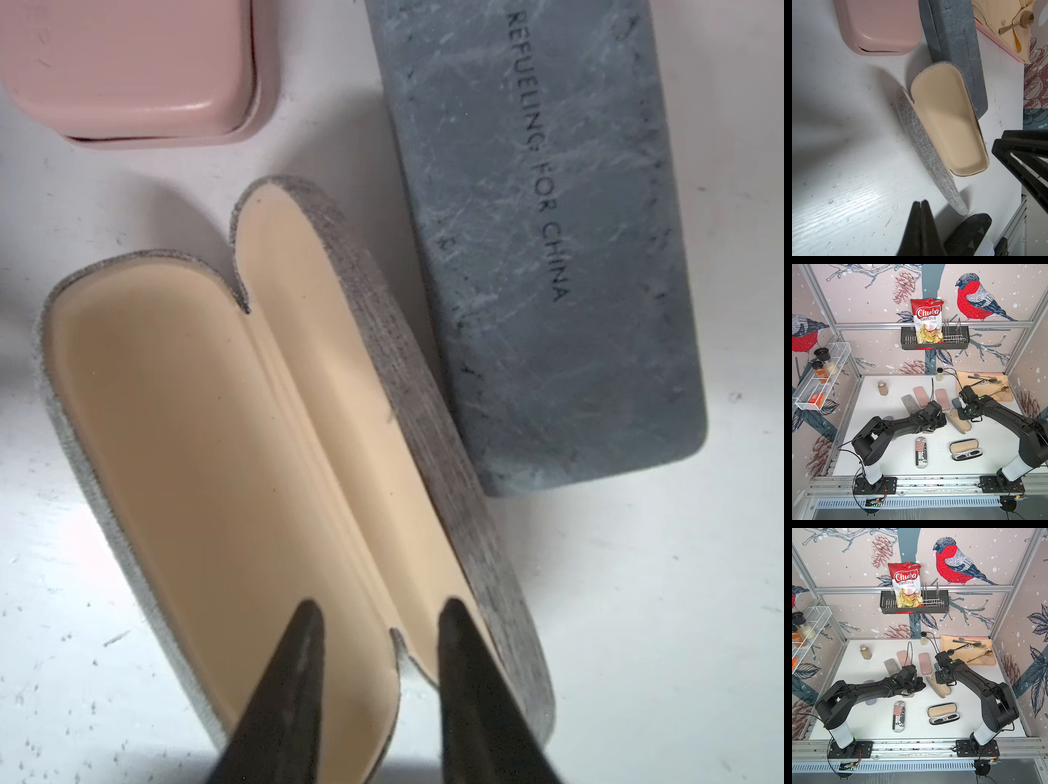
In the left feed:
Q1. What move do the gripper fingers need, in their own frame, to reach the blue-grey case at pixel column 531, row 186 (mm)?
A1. 39 mm right, 62 mm up and 69 mm forward

